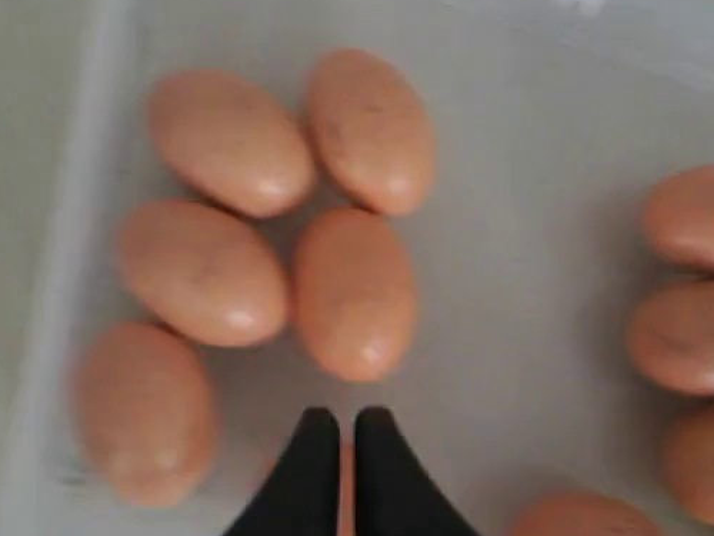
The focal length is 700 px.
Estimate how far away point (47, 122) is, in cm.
25.0
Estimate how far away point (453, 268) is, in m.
0.28
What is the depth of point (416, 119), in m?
0.23
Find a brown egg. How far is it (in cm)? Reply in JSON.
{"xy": [370, 127], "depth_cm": 22.1}
